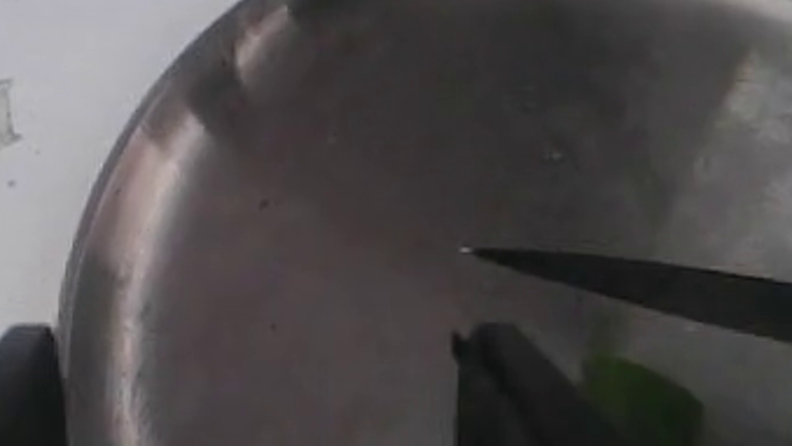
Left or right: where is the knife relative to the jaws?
right
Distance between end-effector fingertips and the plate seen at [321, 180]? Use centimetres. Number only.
17.6
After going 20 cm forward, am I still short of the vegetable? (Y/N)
N
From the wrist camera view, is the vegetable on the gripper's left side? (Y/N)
N
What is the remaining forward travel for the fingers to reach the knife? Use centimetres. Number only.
14.5
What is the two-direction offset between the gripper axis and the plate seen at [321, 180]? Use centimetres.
right 1.7, down 5.0
